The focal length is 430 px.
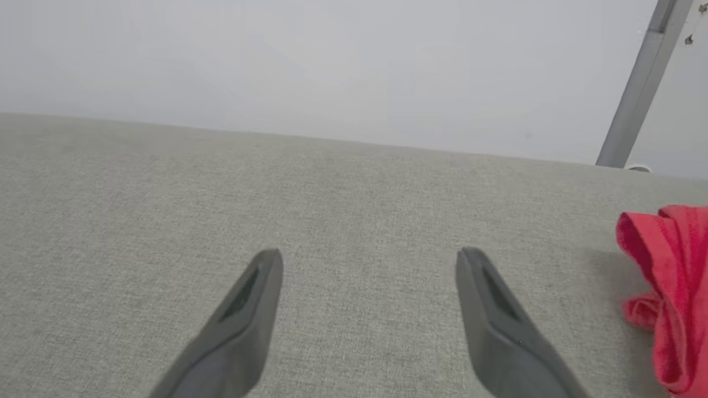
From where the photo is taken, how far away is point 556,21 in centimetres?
51.1

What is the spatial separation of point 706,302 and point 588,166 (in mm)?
220

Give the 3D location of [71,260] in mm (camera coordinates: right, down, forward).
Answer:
(-173, 38, 262)

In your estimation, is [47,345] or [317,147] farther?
[317,147]

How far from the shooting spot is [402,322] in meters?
0.231

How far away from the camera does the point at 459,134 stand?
610 mm

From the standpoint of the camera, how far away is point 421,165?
380 millimetres

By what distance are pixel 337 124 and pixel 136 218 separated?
0.370m

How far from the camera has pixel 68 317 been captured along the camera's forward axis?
0.228 metres

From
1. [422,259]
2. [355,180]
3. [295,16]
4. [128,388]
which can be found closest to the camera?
[128,388]

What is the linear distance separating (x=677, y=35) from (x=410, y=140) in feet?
1.202

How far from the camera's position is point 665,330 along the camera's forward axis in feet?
0.664

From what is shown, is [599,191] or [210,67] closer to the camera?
[599,191]

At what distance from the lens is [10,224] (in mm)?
292

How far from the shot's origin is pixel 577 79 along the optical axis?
54.7 centimetres

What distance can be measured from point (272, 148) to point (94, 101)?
0.423 meters

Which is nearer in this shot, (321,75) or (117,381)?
(117,381)

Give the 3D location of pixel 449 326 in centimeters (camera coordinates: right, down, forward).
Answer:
(5.1, 6.8, 23.1)

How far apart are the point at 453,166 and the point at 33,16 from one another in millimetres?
625

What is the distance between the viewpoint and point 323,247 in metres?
0.278

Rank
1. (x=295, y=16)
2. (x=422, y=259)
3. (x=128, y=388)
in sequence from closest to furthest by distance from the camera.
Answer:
1. (x=128, y=388)
2. (x=422, y=259)
3. (x=295, y=16)

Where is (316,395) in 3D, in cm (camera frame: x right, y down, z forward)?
(-1.8, 9.1, 20.0)

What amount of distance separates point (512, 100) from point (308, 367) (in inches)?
19.06
